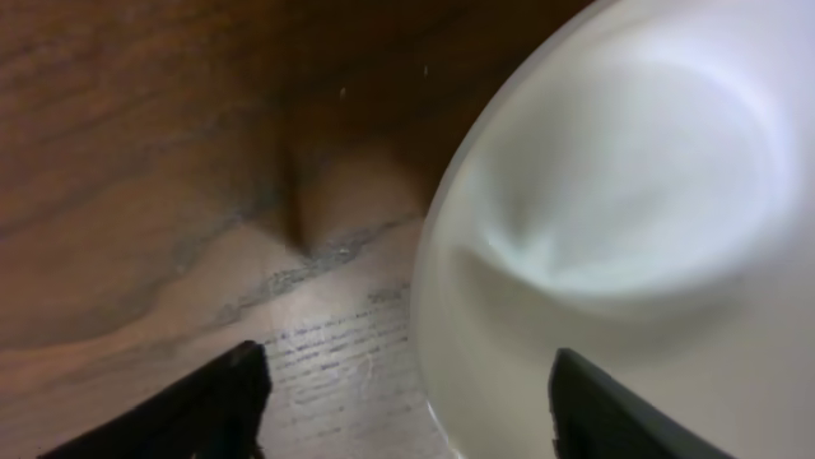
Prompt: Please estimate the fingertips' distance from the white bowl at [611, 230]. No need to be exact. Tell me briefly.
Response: Right now, the white bowl at [611, 230] is 7cm from the gripper tips.

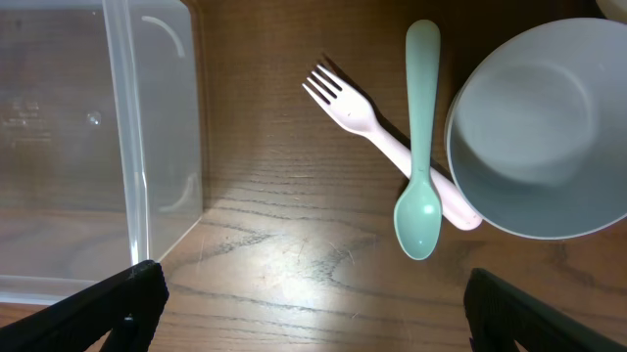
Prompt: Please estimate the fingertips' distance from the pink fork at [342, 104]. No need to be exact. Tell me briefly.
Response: Right now, the pink fork at [342, 104] is 16cm from the gripper tips.

